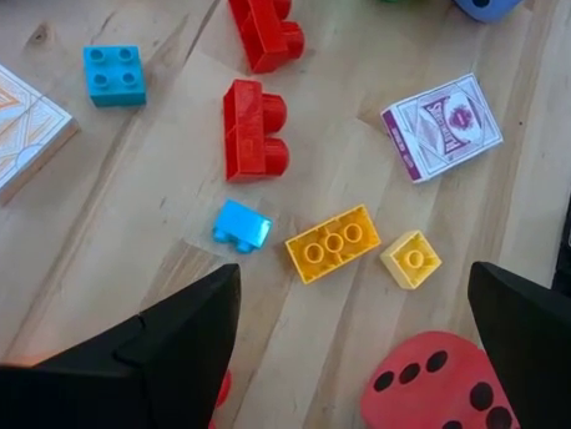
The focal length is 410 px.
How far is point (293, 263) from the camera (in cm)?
29.1
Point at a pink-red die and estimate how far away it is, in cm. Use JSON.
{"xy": [433, 389], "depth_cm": 24.0}
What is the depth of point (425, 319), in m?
0.320
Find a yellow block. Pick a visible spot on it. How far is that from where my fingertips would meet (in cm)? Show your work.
Where the fingertips would meet: at (358, 279), depth ≈ 11.0 cm
Yellow block: at (410, 260), depth ≈ 30.8 cm
Ahead = object depth − fingertip depth = 30.8 − 11.0 = 19.8 cm
Right of the fingertips ≈ 5.8 cm
Down from the fingertips ≈ 2.0 cm
Total distance = √(ahead² + right² + down²) = √(19.8² + 5.8² + 2.0²) = 20.7 cm
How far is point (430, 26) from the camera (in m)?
0.363
